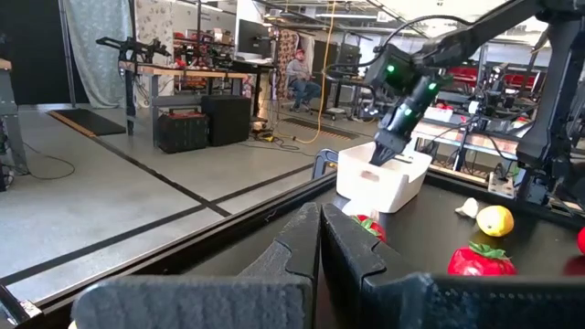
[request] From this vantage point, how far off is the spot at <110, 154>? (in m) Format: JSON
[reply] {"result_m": 2.94}
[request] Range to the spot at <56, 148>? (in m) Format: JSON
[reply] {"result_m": 2.91}
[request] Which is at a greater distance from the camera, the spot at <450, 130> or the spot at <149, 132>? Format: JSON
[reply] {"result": "spot at <149, 132>"}
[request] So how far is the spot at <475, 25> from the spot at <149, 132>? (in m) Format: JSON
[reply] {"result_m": 3.99}
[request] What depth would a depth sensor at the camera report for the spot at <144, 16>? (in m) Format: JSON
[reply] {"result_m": 3.90}
